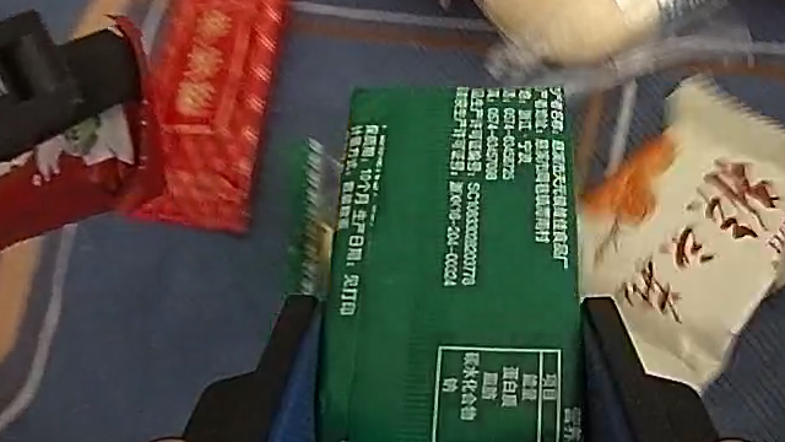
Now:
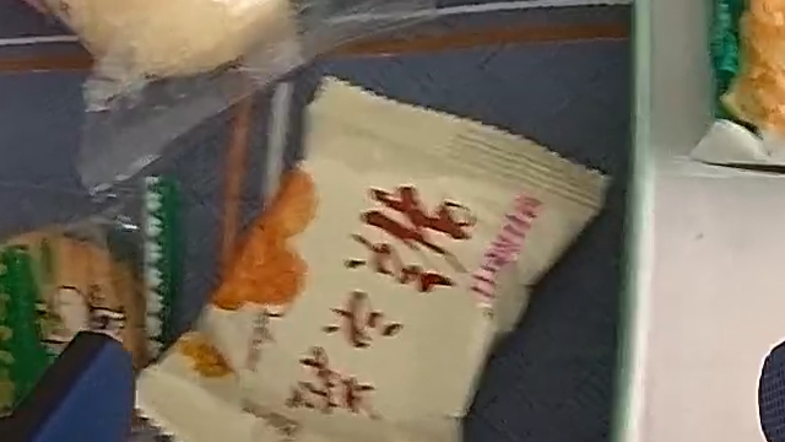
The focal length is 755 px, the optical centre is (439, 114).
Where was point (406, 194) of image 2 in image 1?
[739, 167]
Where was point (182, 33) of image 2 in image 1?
[585, 27]
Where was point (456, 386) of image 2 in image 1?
[741, 310]
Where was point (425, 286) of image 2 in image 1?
[738, 234]
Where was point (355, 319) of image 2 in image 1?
[682, 246]
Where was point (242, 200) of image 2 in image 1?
[592, 161]
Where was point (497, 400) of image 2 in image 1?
[767, 333]
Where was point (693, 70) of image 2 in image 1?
out of view
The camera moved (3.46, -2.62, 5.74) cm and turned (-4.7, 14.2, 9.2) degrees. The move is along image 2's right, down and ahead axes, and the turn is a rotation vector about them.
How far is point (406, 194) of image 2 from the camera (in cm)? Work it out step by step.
In image 1: (739, 167)
Lens distortion: too large to triangulate
Estimated depth ~ 14.2 cm
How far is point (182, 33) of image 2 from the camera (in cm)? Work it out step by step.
In image 1: (585, 27)
Lens distortion: too large to triangulate
Estimated depth ~ 14.1 cm
